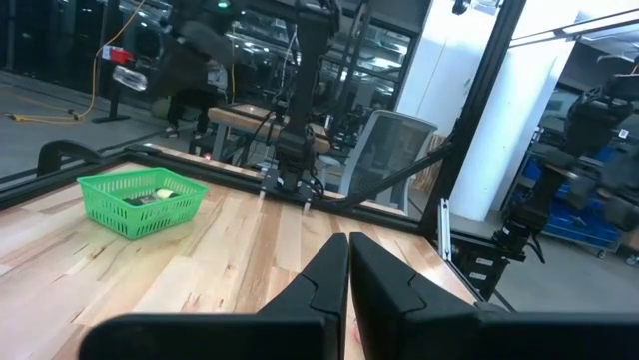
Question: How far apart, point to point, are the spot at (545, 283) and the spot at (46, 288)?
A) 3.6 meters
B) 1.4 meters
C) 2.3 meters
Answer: A) 3.6 meters

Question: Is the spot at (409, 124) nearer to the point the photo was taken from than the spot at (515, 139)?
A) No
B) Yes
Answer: B) Yes

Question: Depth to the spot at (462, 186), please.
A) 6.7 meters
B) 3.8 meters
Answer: B) 3.8 meters

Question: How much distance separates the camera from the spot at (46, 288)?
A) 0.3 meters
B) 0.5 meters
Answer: A) 0.3 meters

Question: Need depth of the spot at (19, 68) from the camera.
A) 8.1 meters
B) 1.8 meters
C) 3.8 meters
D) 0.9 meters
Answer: C) 3.8 meters

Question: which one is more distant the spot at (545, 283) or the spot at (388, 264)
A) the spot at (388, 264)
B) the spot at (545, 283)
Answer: B) the spot at (545, 283)

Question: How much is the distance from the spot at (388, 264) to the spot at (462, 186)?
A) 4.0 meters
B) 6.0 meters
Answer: A) 4.0 meters

